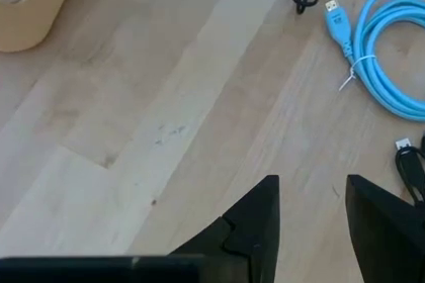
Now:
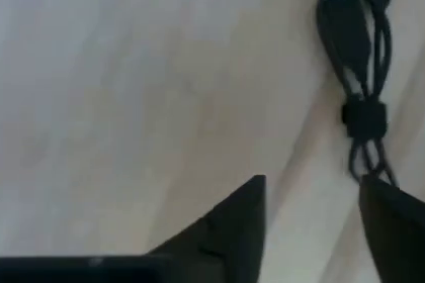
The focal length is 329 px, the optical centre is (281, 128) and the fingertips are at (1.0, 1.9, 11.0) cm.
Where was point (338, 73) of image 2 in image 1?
[409, 190]
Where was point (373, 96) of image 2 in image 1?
out of view
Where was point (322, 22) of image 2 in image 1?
[399, 165]
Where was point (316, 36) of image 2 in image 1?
[396, 172]
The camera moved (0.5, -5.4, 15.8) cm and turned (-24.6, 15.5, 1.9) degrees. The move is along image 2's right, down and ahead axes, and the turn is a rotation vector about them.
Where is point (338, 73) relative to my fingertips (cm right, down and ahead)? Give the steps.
In image 1: (409, 190)
Lens distortion: small
Without the rotation = (409, 190) rotated by (24.6, -15.5, -1.9) degrees = (314, 43)
Disparity in y = 43 - 73 = -30 px
Pixels from centre = 43 - 128 = -85 px
Depth = (focal length · move down - pixels from centre · move ahead) / disparity = (329 · (-5.4) - (-85) · 15.8) / (-30) = (-1776.6 - (-1343)) / (-30) = -433.6 / (-30) = 14.5 cm
Right of the camera = (x - centre x) · depth / focal length = (338 - 281) · 14.5 / 329 = 2.5 cm
Down from the camera = (y - centre y) · depth / focal length = (73 - 128) · 14.5 / 329 = -2.4 cm
From the fingertips = (right, down, depth) - fingertips = (2.5, -2.4, 14.5) - (1.0, 1.9, 11.0) = (1.5, -4.3, 3.5) cm
Between the fingers? no
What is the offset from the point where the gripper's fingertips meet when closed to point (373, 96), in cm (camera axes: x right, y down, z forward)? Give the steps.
In image 1: out of view, so can't triangulate
Estimated depth ≈ 15.6 cm
Right of the camera = (x - centre x) · depth / focal length = (373 - 281) · 15.6 / 329 = 4.4 cm
Down from the camera = (y - centre y) · depth / focal length = (96 - 128) · 15.6 / 329 = -1.5 cm
From the fingertips = (right, down, depth) - fingertips = (4.4, -1.5, 15.6) - (1.0, 1.9, 11.0) = (3.4, -3.4, 4.6) cm
Between the fingers? no
